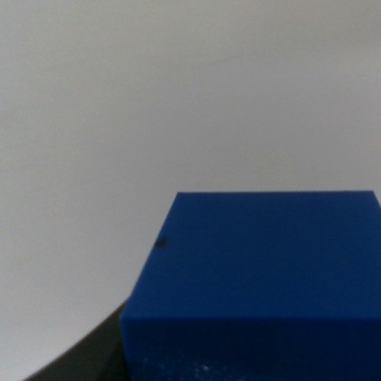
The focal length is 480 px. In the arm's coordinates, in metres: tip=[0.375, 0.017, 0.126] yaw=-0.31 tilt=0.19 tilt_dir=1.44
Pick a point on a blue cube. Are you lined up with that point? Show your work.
Blue cube: pixel (278, 276)
Where the gripper would land: (269, 321)
Offset right in the picture ≈ 0.001 m
Offset up in the picture ≈ 0.016 m
Picture right, in the arm's axes = (cos(yaw), sin(yaw)) = (cos(-0.31), sin(-0.31)) = (0.952, -0.305)
Picture up, in the arm's axes = (-sin(yaw), cos(yaw)) = (0.305, 0.952)
Move = offset right * picture right + offset up * picture up = 0.001 * (0.952, -0.305) + 0.016 * (0.305, 0.952) = (0.006, 0.015) m
New position = tip + move = (0.375, 0.017) + (0.006, 0.015) = (0.381, 0.032) m
Length of the move = sqrt(0.006^2 + 0.015^2) = 0.016 m
Lined up (within 0.02 m)? 0.016 < 0.02, so yes
